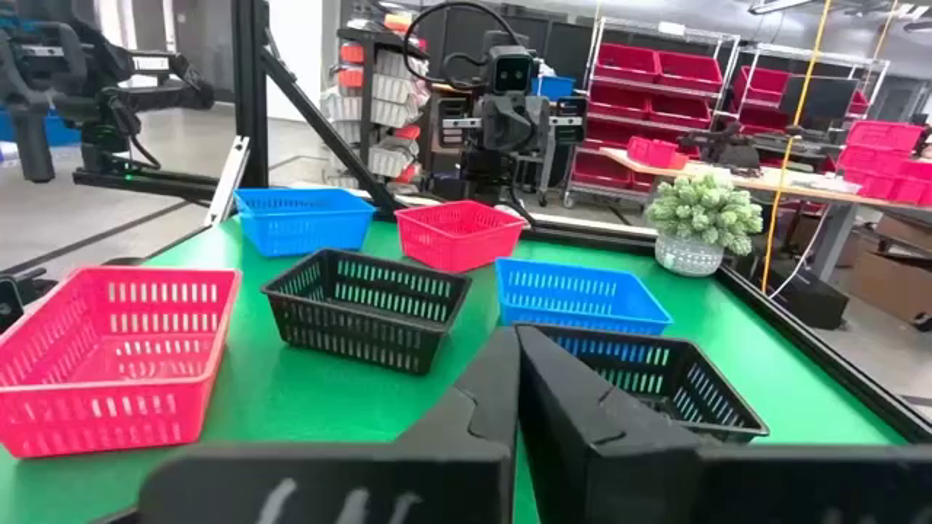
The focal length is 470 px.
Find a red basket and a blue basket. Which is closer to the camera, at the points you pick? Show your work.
Red basket: at (111, 354), depth ≈ 34.4 cm
Blue basket: at (551, 293), depth ≈ 49.5 cm
Depths: 34.4 < 49.5
Closer: red basket
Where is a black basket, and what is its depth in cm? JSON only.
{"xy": [364, 329], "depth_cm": 36.1}
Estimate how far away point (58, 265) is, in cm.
233.3
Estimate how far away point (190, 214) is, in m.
3.23
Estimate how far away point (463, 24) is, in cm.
412.7
